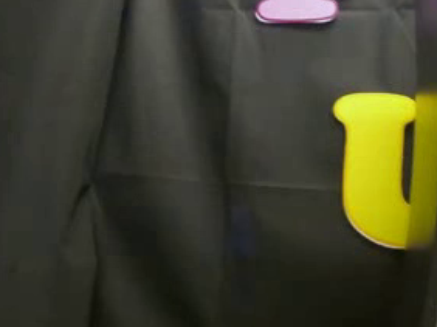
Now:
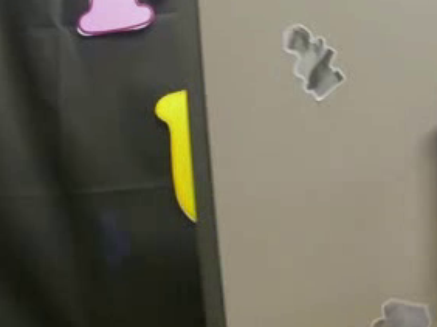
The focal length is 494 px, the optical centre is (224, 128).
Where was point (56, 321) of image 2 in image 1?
[188, 312]
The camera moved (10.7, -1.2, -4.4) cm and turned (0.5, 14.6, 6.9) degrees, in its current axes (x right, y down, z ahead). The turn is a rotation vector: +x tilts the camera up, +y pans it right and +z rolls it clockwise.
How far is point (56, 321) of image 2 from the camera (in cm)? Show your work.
Same point in image 1: (188, 312)
Lens distortion: too large to triangulate
Estimated depth ≈ 106.3 cm
